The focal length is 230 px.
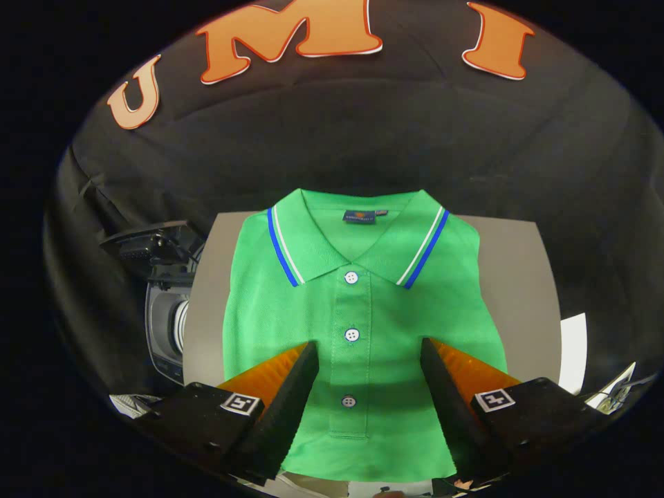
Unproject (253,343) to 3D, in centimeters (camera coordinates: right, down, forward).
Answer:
(-6.0, 7.7, 14.6)

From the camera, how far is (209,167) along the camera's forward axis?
635 mm

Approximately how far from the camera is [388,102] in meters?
0.418

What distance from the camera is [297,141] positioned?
55.2cm

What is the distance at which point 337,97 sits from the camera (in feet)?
1.363

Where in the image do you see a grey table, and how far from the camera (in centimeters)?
(517, 277), 16.0 centimeters

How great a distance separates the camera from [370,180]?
2.251 ft

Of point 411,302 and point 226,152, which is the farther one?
point 226,152

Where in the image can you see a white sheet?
[574, 350]

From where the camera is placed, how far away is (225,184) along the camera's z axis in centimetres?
71.5

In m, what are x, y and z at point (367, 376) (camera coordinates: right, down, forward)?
(0.019, 0.094, 0.122)

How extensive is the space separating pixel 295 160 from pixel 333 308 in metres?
0.594

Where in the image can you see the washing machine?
(167, 325)

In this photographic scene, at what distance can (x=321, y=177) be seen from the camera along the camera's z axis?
26.97 inches

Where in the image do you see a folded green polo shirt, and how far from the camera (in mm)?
(364,305), 150 mm

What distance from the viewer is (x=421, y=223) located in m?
0.183

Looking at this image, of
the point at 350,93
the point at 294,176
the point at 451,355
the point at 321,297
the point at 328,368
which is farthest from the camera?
the point at 294,176

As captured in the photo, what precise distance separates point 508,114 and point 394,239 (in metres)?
0.599

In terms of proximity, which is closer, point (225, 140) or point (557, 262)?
point (225, 140)

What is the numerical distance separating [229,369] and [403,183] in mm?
717

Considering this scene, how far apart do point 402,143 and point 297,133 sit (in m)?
0.282
